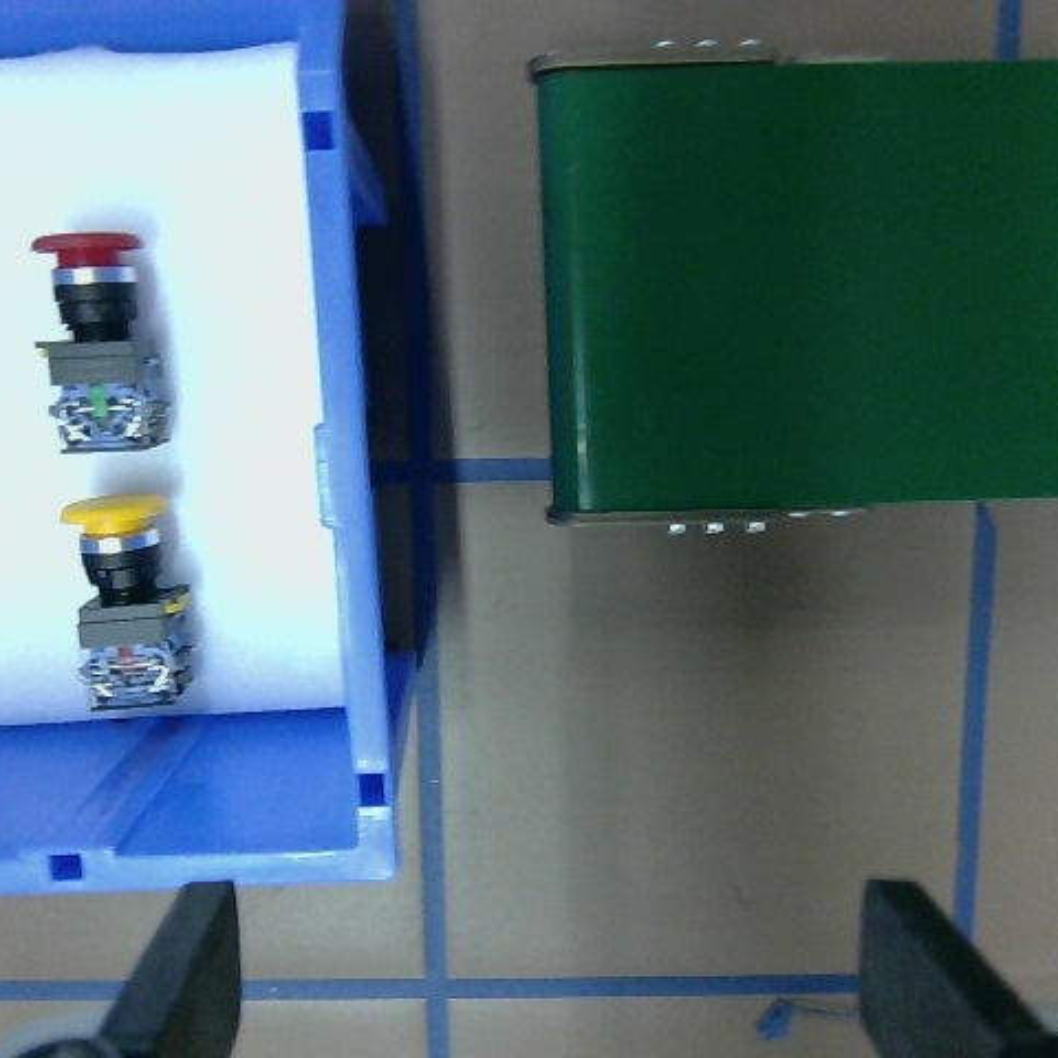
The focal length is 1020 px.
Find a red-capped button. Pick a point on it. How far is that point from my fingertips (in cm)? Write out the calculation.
Where the fingertips would meet: at (559, 899), depth ≈ 16.0 cm
Red-capped button: at (80, 247), depth ≈ 35.4 cm
Forward = object depth − fingertip depth = 35.4 − 16.0 = 19.4 cm
Right of the fingertips ≈ -15.1 cm
Down from the fingertips ≈ -15.6 cm
Distance = √(forward² + right² + down²) = √(19.4² + (-15.1)² + (-15.6)²) = 29.1 cm
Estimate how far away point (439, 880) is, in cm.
46.0
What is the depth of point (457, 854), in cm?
45.8
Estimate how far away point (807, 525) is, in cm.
43.6
